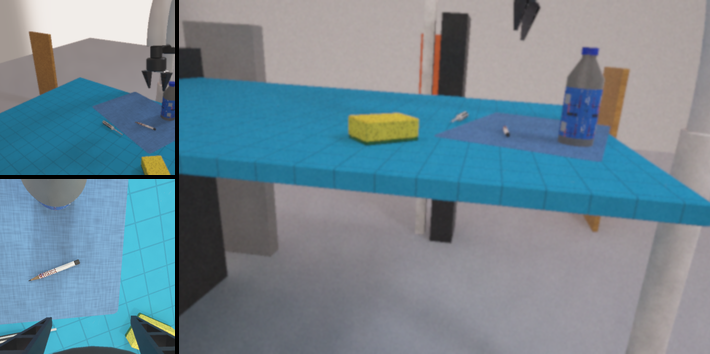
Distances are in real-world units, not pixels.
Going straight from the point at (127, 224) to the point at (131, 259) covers 73mm.
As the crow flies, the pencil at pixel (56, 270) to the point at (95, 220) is 119mm.
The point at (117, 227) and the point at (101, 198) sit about 62mm from each other.
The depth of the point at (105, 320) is 378mm.
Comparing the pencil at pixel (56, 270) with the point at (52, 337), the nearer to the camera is the pencil at pixel (56, 270).
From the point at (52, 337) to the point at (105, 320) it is 121mm.
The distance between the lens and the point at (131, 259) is 347mm.
